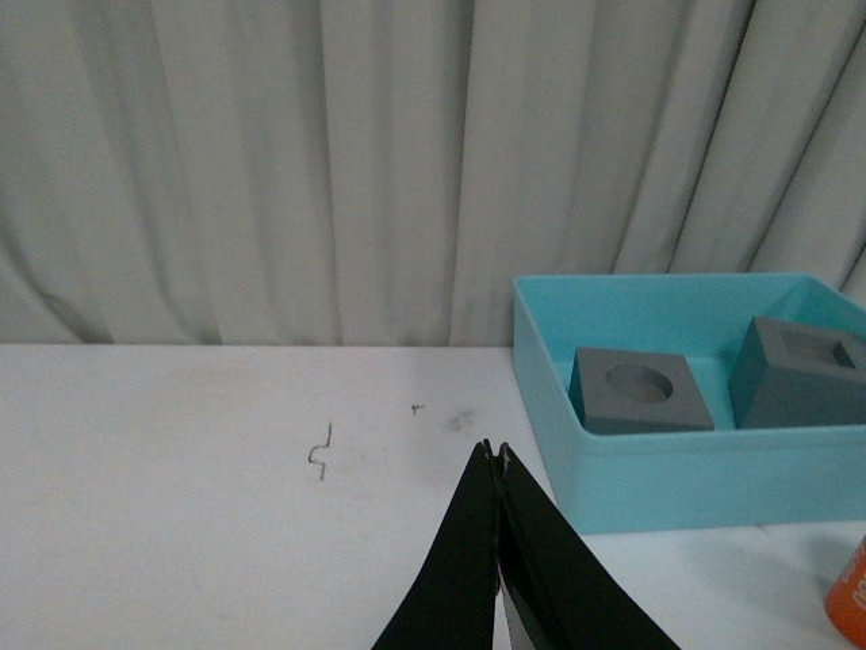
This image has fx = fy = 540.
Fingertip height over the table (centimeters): 26.8
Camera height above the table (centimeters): 34.0
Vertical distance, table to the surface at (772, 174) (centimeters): 20.3
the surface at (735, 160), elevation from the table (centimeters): 21.6
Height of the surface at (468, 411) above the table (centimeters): 0.0
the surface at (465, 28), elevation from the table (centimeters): 31.8
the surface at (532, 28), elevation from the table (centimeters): 32.0
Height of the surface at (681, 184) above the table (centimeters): 19.2
